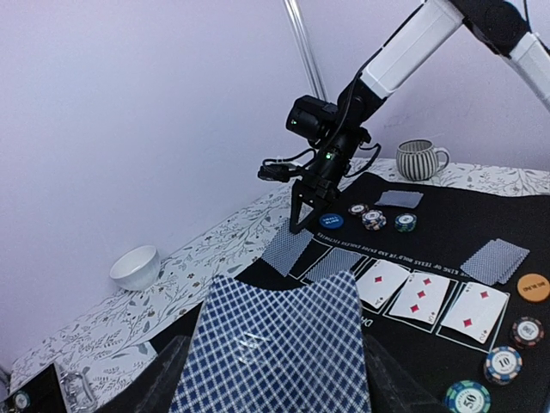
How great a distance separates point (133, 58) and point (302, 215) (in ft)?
1.690

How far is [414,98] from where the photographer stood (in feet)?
2.288

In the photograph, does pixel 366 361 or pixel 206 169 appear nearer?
pixel 366 361

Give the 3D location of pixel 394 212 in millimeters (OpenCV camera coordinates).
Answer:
(237, 18, 539)

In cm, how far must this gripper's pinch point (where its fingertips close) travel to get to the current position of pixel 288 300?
2.0

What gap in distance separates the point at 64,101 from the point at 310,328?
0.650 meters

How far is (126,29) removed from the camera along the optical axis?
536mm

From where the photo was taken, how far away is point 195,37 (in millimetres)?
645

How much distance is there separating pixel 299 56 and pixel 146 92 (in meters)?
0.510

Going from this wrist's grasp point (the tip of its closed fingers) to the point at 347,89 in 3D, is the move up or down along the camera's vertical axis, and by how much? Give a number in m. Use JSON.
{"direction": "up", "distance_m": 0.219}

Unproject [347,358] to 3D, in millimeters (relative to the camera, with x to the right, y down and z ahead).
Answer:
(22, 46, 77)

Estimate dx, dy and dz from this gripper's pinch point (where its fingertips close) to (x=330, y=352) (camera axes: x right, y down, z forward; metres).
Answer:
(0.017, -0.006, -0.013)

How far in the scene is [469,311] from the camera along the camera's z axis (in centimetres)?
28.1

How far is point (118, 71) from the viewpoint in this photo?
1.792 feet

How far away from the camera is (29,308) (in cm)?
46.8

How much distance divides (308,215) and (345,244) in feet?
0.312

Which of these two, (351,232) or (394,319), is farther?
(351,232)

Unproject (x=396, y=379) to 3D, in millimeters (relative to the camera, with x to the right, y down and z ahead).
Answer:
(33, 47, 63)

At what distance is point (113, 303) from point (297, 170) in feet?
1.602

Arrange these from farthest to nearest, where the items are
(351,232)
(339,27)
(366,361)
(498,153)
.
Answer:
(339,27) > (498,153) > (351,232) > (366,361)

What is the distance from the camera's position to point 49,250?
1.635 ft

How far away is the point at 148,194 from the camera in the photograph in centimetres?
63.5

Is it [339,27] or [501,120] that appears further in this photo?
[339,27]

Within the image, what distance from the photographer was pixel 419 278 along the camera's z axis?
366 mm

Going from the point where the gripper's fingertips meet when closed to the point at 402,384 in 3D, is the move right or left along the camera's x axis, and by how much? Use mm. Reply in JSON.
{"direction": "right", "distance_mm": 33}

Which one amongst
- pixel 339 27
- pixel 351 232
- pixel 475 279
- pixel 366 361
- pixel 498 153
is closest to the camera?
pixel 366 361

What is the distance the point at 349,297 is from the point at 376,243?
0.407m
